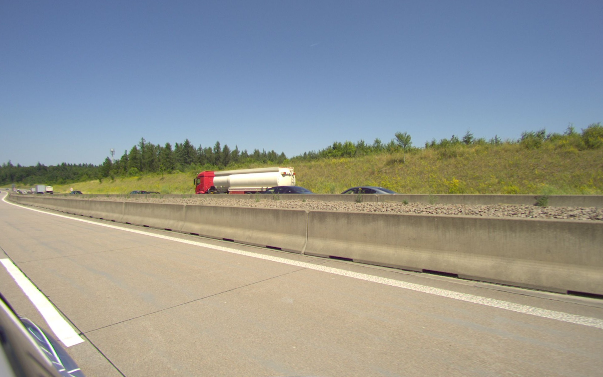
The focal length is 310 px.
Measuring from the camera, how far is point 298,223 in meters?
7.64

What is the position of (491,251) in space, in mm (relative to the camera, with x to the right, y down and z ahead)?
(3152, 1015, 5089)

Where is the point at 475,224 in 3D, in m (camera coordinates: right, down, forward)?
(2.98, 0.60, 5.24)

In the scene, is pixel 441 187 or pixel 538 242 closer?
pixel 538 242

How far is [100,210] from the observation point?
707 inches

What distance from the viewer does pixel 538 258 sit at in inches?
185

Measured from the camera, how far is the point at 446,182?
28796 mm

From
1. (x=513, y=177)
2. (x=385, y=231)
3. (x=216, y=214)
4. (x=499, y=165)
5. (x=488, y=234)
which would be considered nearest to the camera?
(x=488, y=234)

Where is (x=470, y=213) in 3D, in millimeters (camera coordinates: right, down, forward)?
(3614, 534, 6519)

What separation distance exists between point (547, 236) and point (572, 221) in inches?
14.5

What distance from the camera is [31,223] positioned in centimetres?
1637

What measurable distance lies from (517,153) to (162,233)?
98.4 ft

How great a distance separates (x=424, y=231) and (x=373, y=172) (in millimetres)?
30567

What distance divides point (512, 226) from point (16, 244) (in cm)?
1258

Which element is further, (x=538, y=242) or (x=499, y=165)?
(x=499, y=165)

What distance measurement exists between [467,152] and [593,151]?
9.17 meters

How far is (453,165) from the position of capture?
30.7 metres

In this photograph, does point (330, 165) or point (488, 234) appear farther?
point (330, 165)

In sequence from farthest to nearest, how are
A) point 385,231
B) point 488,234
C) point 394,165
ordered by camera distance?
point 394,165
point 385,231
point 488,234

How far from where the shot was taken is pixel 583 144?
25362 mm

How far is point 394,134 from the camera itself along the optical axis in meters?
34.2

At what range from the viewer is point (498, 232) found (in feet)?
16.6

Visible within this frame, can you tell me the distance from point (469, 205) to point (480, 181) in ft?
74.8
